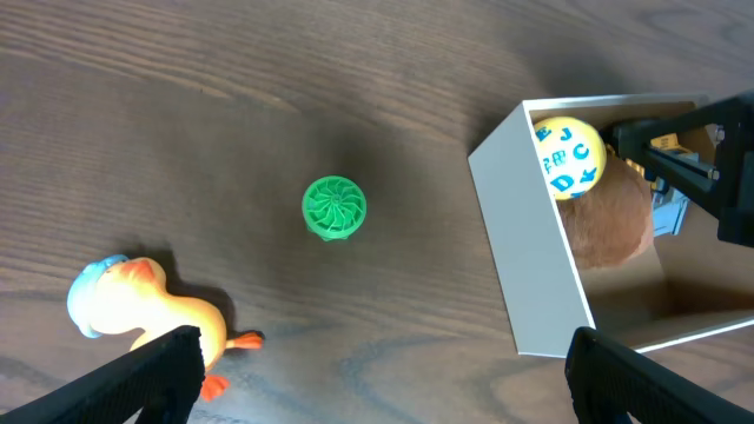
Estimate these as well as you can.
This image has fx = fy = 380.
> With the small round toy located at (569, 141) as the goal, is the required motion of the yellow duck to the left or to the right in the image?
right
> If the gripper stays put, must the box located at (674, 298) move to the right to align with it? Reply YES or NO.
NO
> Can you tell me whether moving the gripper 2.6 in forward would bring its fingertips beyond the yellow duck? Reply YES or NO.
NO
